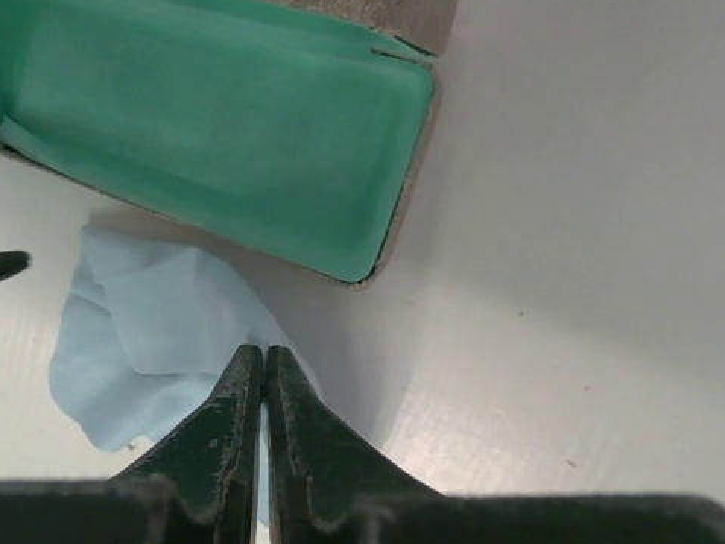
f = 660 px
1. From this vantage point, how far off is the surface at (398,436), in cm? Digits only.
21.2
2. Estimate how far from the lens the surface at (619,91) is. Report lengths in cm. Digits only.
18.3
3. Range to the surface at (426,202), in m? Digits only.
0.200
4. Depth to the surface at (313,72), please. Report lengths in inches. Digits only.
7.9
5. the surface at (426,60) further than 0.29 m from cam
No
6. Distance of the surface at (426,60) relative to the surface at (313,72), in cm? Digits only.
3.4
